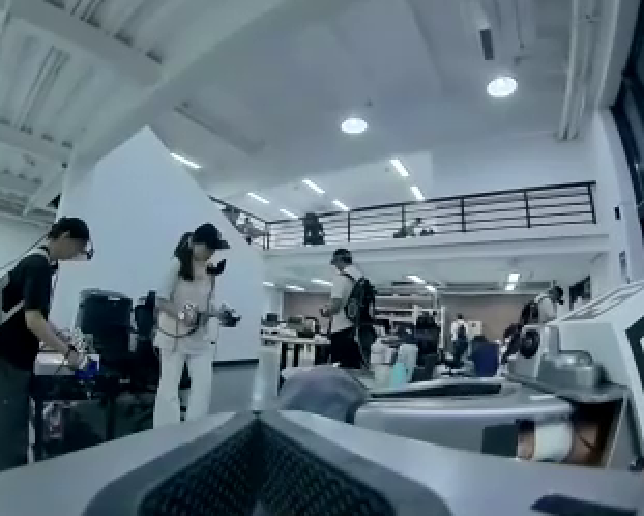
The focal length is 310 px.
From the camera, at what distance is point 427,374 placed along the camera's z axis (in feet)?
4.944

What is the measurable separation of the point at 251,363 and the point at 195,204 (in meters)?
3.073

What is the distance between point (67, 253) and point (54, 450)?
1.301 meters

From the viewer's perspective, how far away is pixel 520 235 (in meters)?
5.812

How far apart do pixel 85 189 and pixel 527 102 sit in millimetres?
7649

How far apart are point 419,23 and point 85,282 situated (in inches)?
239.27

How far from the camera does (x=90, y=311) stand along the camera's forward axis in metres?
2.600

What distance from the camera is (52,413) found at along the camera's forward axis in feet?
4.474

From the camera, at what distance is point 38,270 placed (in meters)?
1.147

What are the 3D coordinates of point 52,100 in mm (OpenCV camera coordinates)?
(-2235, -1405, 1884)

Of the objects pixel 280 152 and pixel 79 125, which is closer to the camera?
pixel 79 125

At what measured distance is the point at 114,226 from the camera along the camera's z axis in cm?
322.3

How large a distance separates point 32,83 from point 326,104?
5.816 m

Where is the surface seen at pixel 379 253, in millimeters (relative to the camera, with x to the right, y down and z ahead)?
(1281, -91, 6993)

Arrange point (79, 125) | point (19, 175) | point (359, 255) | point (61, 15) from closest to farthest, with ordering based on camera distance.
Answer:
point (61, 15)
point (79, 125)
point (19, 175)
point (359, 255)

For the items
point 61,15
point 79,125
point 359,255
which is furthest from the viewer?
point 359,255

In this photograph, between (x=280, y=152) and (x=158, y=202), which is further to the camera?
(x=280, y=152)

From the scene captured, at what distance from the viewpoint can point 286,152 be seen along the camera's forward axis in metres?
7.852

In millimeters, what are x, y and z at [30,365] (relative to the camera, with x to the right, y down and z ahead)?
(-1483, 577, 1127)

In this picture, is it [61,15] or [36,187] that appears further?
[36,187]

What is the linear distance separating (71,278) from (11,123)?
1.778m

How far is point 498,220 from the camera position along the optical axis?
6306 mm

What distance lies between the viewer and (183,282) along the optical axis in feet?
6.132
